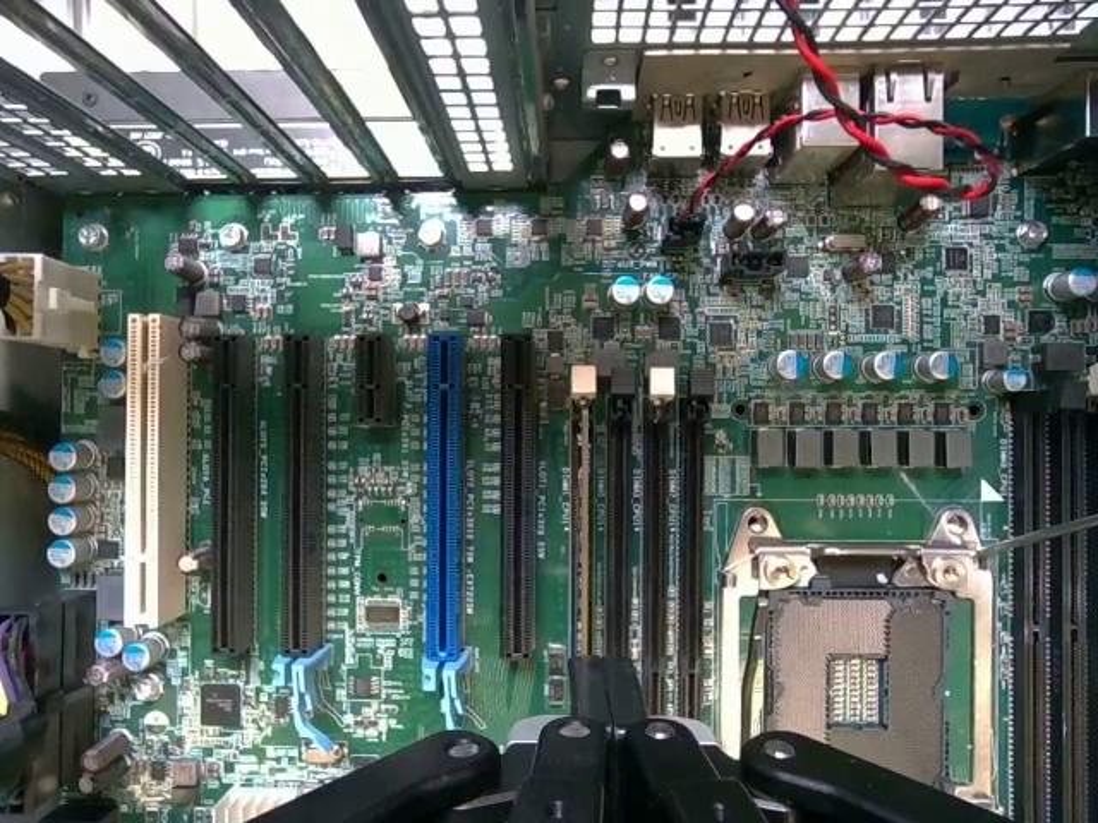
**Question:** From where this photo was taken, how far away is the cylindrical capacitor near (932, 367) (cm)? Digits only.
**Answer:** 18.3

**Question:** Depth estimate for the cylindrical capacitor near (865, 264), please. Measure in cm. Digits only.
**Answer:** 18.0

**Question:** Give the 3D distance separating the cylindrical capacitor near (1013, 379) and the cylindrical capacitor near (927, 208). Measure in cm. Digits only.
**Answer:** 5.2

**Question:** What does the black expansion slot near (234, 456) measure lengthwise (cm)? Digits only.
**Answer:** 8.8

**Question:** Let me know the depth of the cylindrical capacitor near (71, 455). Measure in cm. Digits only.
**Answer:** 18.9

